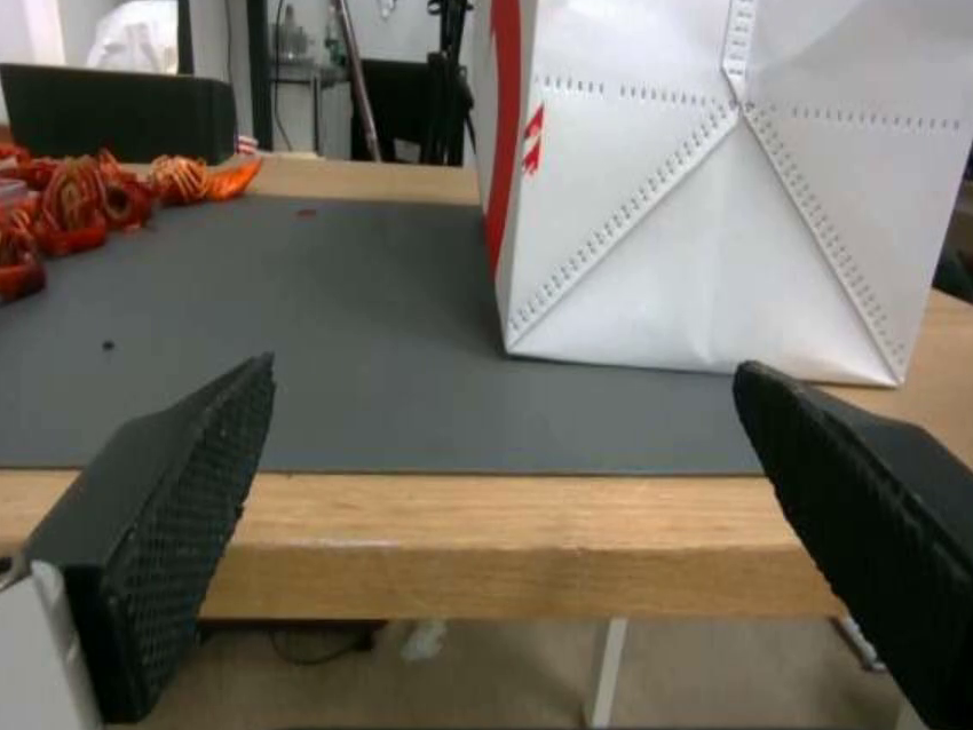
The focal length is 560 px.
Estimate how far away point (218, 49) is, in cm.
106.8
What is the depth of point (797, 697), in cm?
111.4
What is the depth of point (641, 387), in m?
0.247
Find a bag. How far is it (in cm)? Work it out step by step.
Position in the image: (727, 164)
Edge pixels: (516, 139), (965, 162)
Size in the image = sqrt((965 - 516)^2 + (162 - 139)^2) = 450 px
Actual size: about 19.5 cm
Distance from the camera = focal length * actual size / size in the image = 560 * 19.5 / 450 = 24.3 cm
